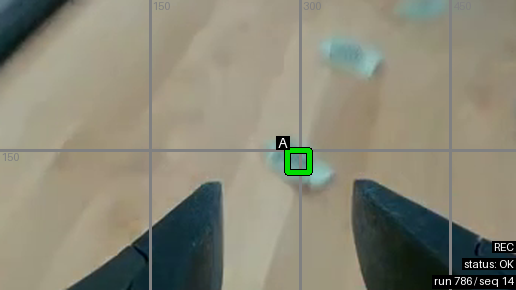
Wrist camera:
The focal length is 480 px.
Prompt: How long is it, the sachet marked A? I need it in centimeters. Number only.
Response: 5.6

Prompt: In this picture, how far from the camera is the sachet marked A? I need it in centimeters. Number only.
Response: 37.1

